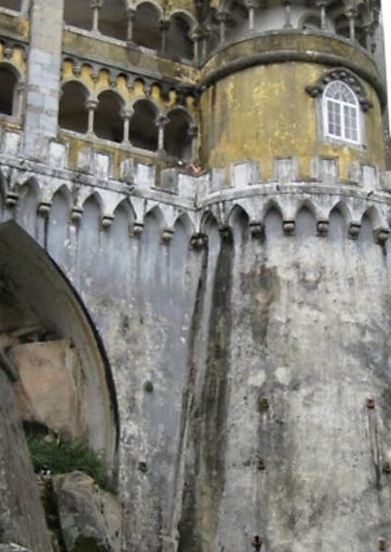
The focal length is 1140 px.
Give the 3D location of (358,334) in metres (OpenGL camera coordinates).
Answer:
(3.94, -1.41, -27.46)

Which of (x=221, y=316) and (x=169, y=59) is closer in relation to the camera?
(x=221, y=316)

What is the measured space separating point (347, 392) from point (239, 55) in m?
11.4

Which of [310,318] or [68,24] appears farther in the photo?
[68,24]

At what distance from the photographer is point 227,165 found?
30.2 metres

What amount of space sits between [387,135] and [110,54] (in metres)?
9.47

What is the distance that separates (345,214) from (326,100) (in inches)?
183

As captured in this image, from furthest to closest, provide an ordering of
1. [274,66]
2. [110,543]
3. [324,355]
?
[274,66], [324,355], [110,543]

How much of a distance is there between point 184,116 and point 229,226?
807 centimetres

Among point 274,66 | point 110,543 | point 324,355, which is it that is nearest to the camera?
point 110,543

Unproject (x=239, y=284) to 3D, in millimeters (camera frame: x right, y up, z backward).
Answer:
(1092, -220, -28402)

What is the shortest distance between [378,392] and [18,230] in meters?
9.35

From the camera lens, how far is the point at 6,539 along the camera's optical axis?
1341 centimetres

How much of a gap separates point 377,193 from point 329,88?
4.43 meters

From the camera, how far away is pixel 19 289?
28150 mm

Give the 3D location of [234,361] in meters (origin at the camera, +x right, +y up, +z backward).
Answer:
(0.94, -2.07, -27.49)

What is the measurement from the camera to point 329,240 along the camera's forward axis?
2874 cm

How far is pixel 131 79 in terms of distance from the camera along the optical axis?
36.1m

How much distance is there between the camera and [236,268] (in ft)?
94.0

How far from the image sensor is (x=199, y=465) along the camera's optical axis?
26511mm

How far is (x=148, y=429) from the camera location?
2676 centimetres

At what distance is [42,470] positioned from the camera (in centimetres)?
2372

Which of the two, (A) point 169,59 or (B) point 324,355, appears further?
(A) point 169,59
